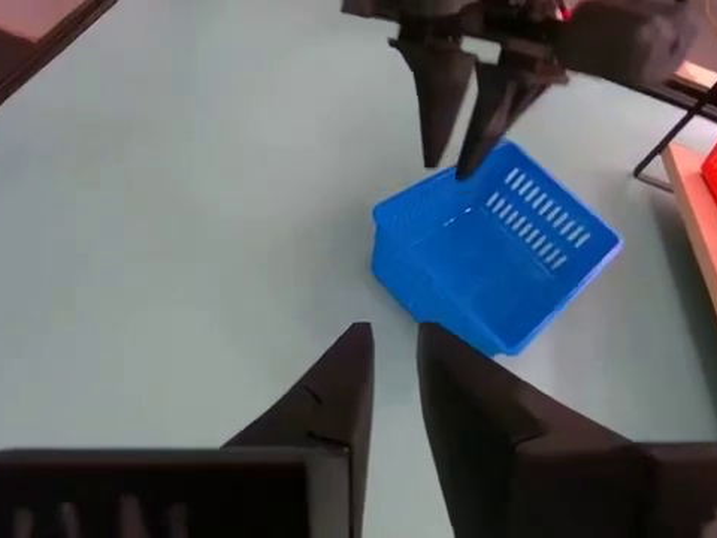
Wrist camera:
Query: Can you tell if the surface at (528, 87) is more than 100 mm away from the camera? Return a boolean.
Result: true
Query: Camera-to-surface at (187, 82) range (mm)?
Result: 377 mm
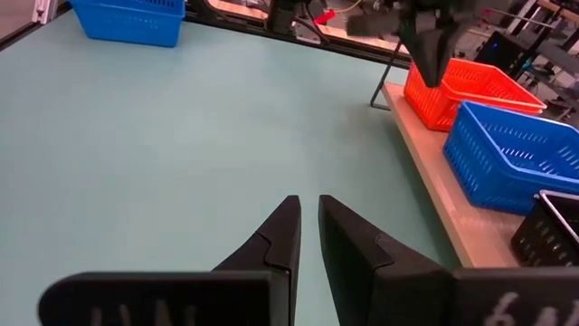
Query: Can you tell if the surface at (332, 253) is more than 40 mm away from the camera? Return a boolean.
Result: true
Query: Camera-to-surface at (96, 185) range (mm)?
Result: 264 mm
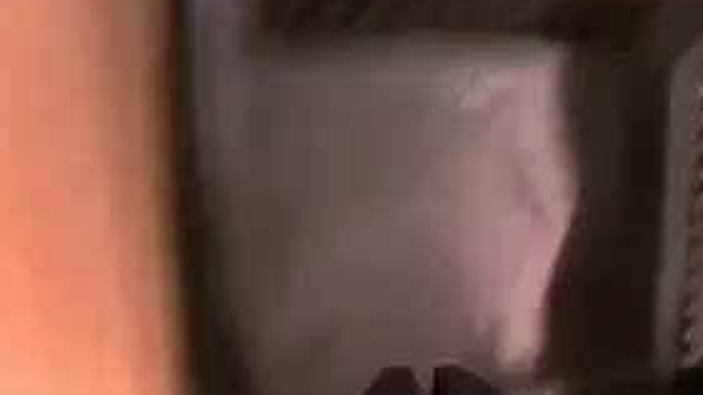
Query: Can you tell if the surface at (384, 263) is more than 77 mm away from the camera? Return a boolean.
Result: true
Query: Camera-to-surface at (173, 316) range (mm)?
Result: 158 mm
